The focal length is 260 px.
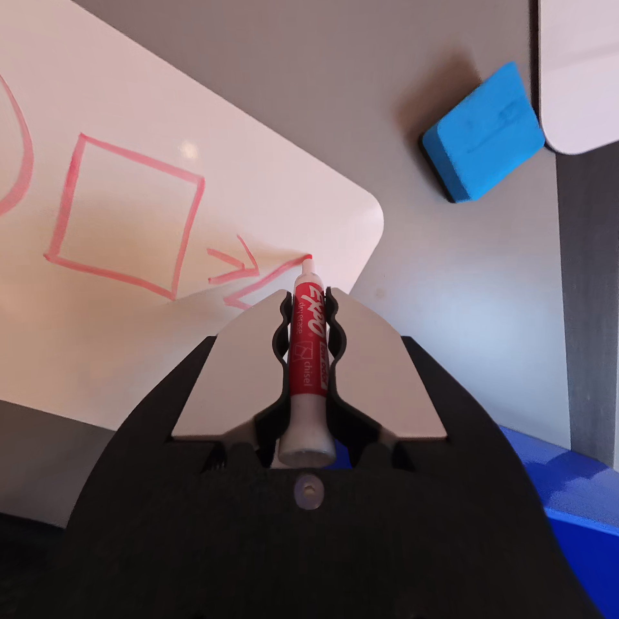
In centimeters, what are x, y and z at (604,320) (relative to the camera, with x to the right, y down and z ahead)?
(24.9, 1.0, 21.9)

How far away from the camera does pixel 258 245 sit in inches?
6.50

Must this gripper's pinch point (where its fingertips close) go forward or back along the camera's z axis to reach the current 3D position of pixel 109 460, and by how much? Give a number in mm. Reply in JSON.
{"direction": "back", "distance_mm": 86}

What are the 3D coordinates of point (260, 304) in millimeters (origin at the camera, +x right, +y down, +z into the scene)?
(-21, -2, 112)

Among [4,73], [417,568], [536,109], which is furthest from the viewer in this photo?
[536,109]

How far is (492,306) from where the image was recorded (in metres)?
0.201

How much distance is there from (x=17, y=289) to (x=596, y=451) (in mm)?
515

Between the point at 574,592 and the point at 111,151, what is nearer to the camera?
the point at 574,592

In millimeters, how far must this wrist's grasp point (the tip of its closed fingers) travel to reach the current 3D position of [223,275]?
62

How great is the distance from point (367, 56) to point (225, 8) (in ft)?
0.247

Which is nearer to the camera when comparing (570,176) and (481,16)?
(481,16)

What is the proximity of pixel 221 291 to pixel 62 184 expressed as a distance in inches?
3.92

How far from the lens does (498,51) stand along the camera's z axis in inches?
5.84

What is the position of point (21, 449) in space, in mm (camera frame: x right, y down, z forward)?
(-209, 102, 189)

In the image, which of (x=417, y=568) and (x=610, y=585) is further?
(x=610, y=585)

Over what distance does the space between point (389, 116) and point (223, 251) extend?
0.127 m

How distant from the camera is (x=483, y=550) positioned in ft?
0.138

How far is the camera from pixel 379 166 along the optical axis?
160mm

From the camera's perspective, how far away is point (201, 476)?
0.170ft

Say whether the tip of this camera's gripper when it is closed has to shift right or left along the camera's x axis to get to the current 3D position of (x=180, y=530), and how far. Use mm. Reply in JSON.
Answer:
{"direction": "left", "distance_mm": 22}

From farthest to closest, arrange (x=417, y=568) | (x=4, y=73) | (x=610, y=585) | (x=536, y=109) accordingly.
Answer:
(x=610, y=585) > (x=536, y=109) > (x=4, y=73) > (x=417, y=568)

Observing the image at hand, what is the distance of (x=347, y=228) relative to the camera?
0.169m

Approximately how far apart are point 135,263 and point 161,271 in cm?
1.5

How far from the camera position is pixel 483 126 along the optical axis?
14.1 centimetres

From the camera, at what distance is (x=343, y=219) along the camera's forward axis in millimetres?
167

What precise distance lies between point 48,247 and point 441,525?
216 millimetres

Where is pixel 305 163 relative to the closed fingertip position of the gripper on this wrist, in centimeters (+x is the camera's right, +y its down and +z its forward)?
(-0.2, -7.8, 1.0)
